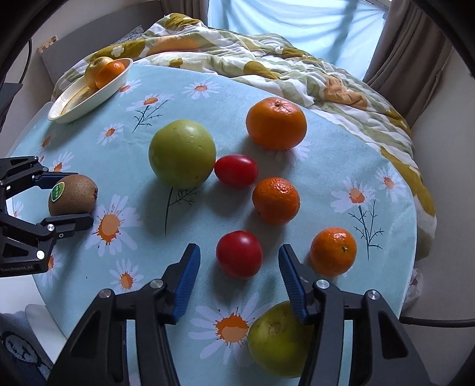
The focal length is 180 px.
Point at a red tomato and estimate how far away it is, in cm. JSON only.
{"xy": [238, 249], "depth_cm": 11.1}
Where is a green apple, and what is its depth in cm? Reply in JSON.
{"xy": [182, 150], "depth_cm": 11.6}
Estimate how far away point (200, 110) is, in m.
0.200
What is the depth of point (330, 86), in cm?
53.0
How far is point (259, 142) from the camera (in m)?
0.164
